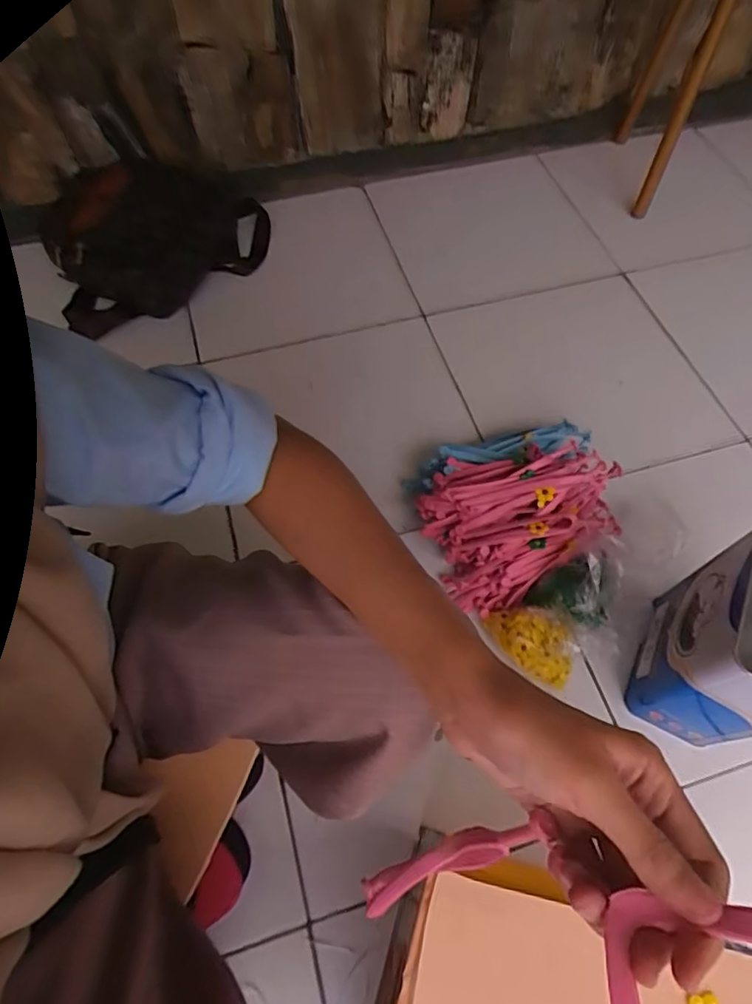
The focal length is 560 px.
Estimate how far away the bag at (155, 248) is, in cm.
97.8
